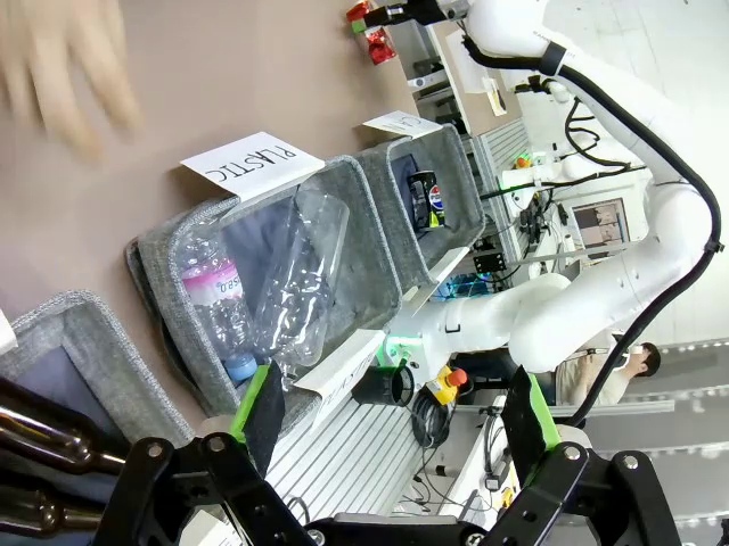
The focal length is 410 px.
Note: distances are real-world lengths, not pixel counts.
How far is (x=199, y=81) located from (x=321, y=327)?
0.354 meters

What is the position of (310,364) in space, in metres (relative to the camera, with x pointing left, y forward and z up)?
(0.066, 0.495, -0.104)

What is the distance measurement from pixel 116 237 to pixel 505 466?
1139 mm

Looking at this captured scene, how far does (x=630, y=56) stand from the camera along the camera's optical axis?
224.4 cm

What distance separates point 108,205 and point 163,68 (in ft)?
0.588

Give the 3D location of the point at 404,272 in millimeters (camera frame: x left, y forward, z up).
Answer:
(-60, 614, 10)

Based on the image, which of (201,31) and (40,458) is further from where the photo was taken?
(201,31)

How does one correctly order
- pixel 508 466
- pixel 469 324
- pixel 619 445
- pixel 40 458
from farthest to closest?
pixel 619 445, pixel 508 466, pixel 469 324, pixel 40 458

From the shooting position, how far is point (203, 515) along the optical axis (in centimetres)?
28.5

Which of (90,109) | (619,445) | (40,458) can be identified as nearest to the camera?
(40,458)

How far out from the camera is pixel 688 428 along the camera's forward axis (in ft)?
7.354

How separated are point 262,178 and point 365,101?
40.2 cm

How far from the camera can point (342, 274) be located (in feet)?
1.919

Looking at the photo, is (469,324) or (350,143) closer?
(350,143)

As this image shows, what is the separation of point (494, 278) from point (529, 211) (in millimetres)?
389

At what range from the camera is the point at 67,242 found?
31.0cm

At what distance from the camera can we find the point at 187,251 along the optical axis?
1.188 ft

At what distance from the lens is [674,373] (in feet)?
9.054

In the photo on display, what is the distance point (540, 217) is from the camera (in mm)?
2096

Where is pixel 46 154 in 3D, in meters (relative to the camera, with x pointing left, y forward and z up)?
(0.298, 0.291, 0.117)

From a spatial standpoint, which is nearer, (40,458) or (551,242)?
(40,458)

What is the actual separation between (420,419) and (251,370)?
2.117ft

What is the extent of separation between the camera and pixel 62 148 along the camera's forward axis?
0.304m
